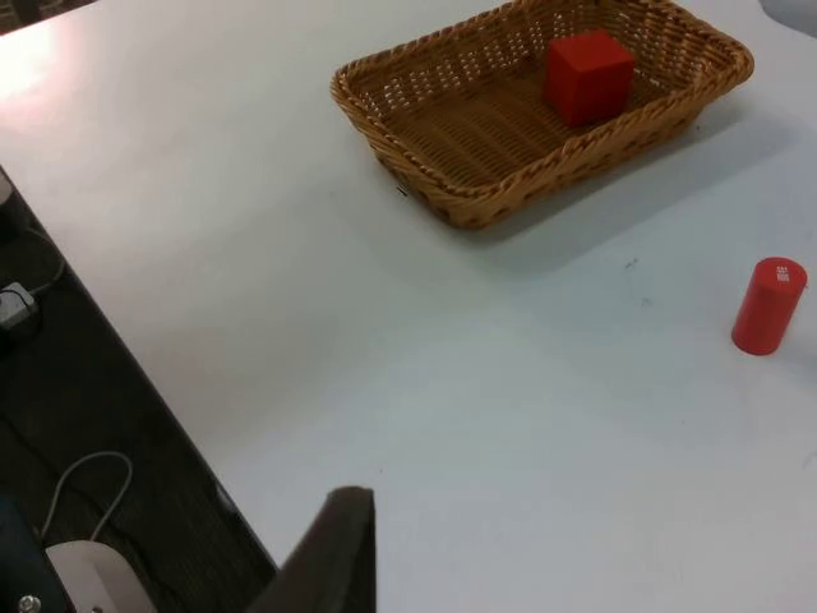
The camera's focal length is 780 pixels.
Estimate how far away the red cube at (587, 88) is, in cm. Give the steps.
True size ≈ 7.2 cm
Opposite edges: (584, 123), (593, 31)
Size in the image = √((593 − 584)² + (123 − 31)²) = 92 px
Depth = focal length × true size / size in the image = 780 × 7.2 / 92 = 61.0 cm
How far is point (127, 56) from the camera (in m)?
0.769
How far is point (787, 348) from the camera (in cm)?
49.0
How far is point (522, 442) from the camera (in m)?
0.452
